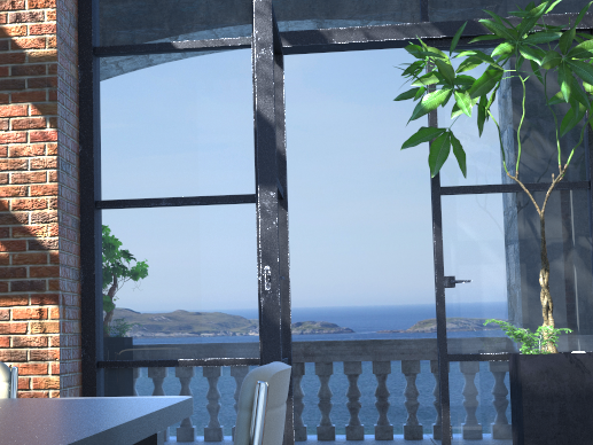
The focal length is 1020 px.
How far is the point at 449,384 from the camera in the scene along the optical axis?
509cm

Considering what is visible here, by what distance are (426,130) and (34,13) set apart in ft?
6.53

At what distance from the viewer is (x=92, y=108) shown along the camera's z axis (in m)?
5.25

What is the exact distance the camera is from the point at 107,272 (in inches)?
206

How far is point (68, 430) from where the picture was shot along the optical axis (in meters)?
1.85

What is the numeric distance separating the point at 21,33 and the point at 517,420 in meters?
2.94

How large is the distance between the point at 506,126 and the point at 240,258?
4.89 feet

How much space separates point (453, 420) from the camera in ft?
16.6

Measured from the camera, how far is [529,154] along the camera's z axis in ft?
17.0

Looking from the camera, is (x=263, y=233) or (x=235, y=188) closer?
(x=263, y=233)

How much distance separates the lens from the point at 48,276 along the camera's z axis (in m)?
4.77

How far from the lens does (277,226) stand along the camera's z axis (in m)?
4.37

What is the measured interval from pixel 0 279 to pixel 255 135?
146 centimetres

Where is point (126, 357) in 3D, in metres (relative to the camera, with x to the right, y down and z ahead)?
(-0.88, 0.70, 5.18)

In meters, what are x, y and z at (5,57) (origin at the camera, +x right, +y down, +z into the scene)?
(-1.43, -0.81, 4.90)

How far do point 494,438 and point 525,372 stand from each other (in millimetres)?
796

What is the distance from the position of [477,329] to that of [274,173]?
1.42m

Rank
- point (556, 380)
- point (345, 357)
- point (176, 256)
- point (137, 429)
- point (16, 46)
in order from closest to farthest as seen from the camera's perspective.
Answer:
1. point (137, 429)
2. point (556, 380)
3. point (16, 46)
4. point (176, 256)
5. point (345, 357)

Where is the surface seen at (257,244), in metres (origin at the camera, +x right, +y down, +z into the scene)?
(-0.20, 0.11, 5.13)

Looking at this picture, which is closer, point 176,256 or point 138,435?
point 138,435

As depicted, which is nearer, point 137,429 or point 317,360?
point 137,429

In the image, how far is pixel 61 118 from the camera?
16.1ft

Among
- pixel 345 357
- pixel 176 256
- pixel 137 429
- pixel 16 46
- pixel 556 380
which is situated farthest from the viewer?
pixel 345 357
